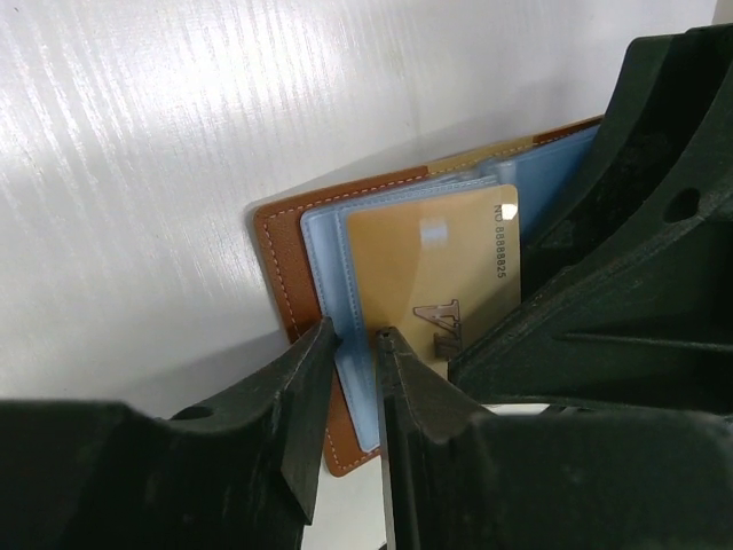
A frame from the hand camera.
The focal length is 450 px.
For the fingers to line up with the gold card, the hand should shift 0.028 m right.
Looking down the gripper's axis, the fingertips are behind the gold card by 0.018 m.
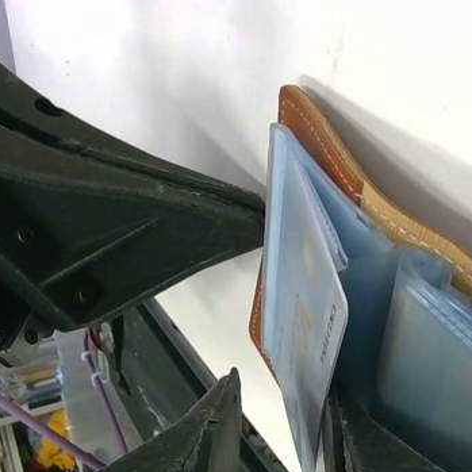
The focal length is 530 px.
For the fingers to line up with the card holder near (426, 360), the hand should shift 0.030 m right.
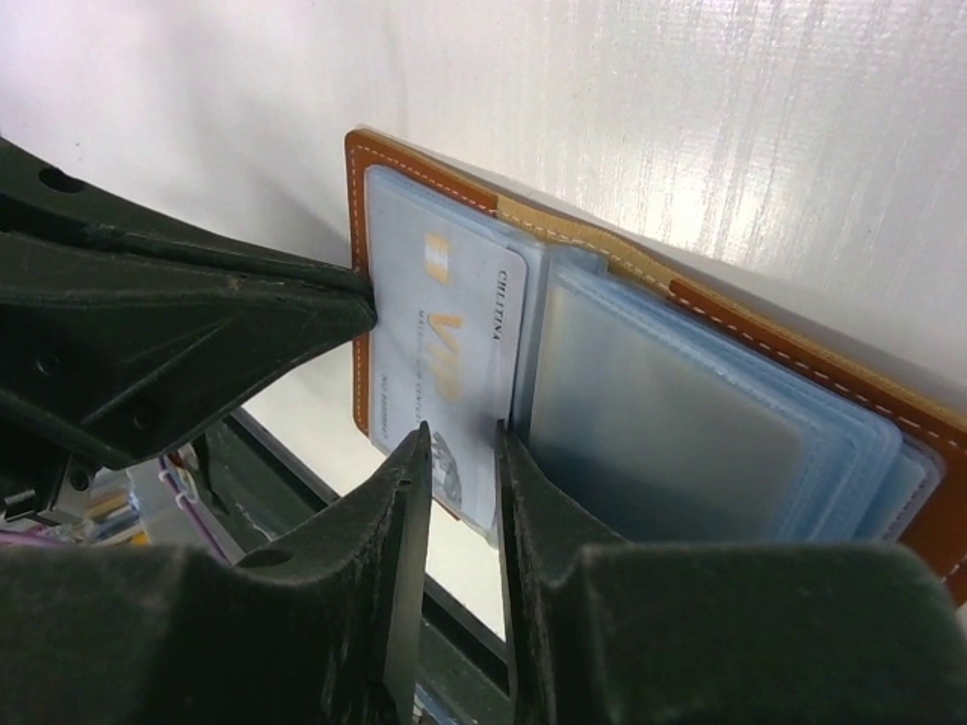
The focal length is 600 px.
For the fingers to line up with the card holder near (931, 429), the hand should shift 0.069 m right.
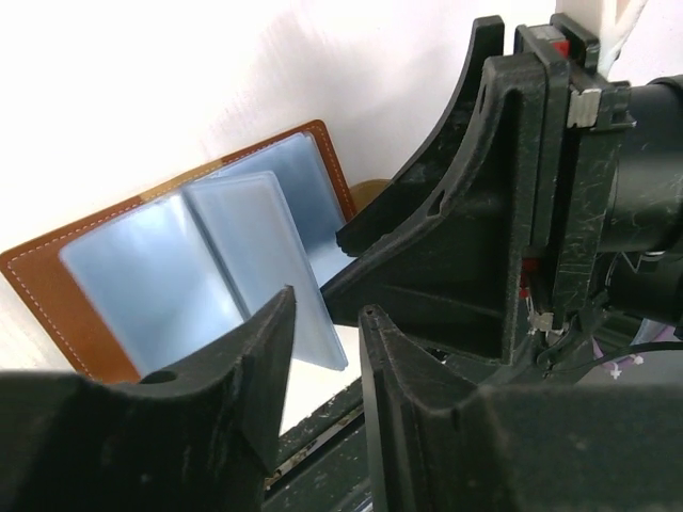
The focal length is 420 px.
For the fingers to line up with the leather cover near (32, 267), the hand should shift 0.127 m left.
